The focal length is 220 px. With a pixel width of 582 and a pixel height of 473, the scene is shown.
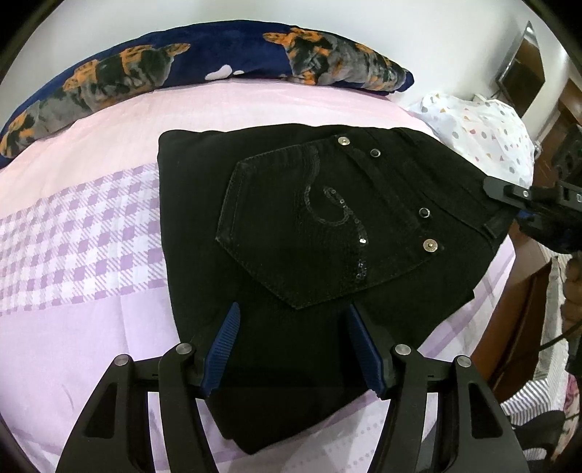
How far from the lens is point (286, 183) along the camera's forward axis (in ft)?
0.490

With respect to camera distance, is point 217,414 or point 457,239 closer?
point 217,414

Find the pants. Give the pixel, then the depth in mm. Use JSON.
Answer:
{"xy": [327, 233], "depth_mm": 139}

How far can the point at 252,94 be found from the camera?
0.309 m

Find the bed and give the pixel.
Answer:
(91,328)

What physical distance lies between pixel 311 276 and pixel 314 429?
105 mm

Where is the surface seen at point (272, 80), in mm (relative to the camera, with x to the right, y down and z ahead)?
(-38, -338, 364)

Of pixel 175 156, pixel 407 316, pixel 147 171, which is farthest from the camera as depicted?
pixel 147 171

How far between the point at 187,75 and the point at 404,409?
1.512 feet

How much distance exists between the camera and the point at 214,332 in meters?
0.083

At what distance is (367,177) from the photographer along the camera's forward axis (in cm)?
16.0

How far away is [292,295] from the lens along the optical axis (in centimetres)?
12.2

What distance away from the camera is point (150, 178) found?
18.1 cm

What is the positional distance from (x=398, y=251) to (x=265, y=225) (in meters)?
0.089

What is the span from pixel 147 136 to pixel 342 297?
0.279m

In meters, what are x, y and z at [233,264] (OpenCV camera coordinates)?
(-0.034, 0.011, 0.126)

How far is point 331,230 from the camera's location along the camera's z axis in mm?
140

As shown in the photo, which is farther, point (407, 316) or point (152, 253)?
point (152, 253)

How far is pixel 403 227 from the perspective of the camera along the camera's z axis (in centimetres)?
14.5
